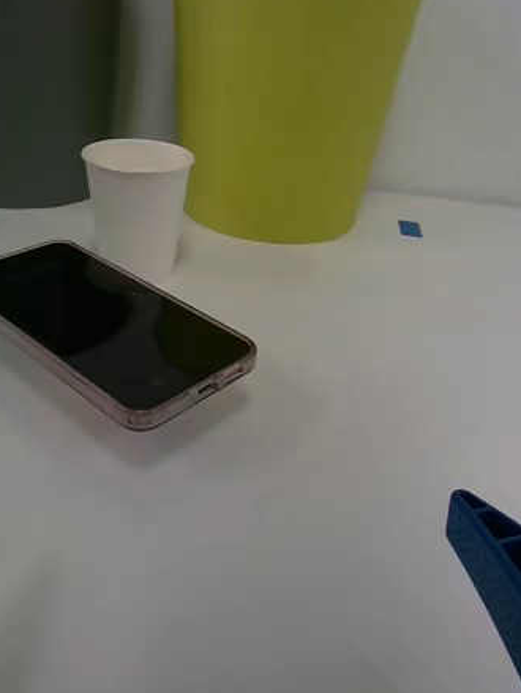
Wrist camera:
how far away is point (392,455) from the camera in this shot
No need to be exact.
That's 30 centimeters.
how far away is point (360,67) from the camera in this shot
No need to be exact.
That's 44 centimeters.
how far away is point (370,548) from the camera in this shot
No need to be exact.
That's 25 centimeters.
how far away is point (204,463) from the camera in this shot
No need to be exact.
That's 28 centimeters.
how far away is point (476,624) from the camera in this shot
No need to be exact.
That's 23 centimeters.
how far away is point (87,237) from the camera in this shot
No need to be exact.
That's 48 centimeters.
